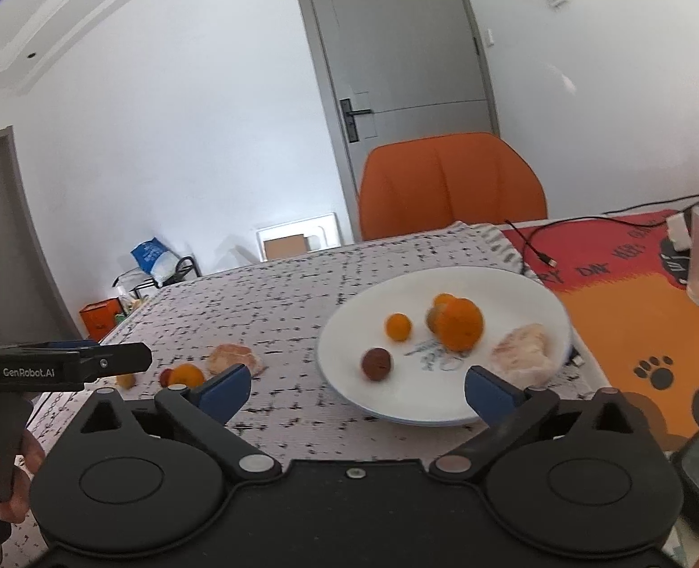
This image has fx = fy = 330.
[request] i need the depth for the peeled segment near (524, 354)
Report lengths in m.
[reply] 0.202 m.
[request] Next: the spot at (206, 32) or the dark red fruit near (377, 363), which is closer to the camera?
[reply] The dark red fruit near (377, 363).
[request] Estimate the real-world distance between the spot at (534, 249) and the peeled segment near (524, 354). Report lengths in m.
[reply] 0.259 m.
[request] Of the spot at (380, 350) and the spot at (496, 285), which one is farther from the camera?
[reply] The spot at (496, 285).
[request] Find the depth of the white plate near (504, 292). Report lengths in m.
[reply] 0.295 m.
[request] Estimate the distance that separates the white plate near (504, 292) and the dark red fruit near (377, 363). Report lengths in m.
[reply] 0.142 m.
[request] How far away from the viewer does the spot at (534, 249) sit, in m?
[reply] 0.403 m.
[request] Is the spot at (304, 177) at less than 4 m from the camera? Reply YES or NO.
[reply] YES.
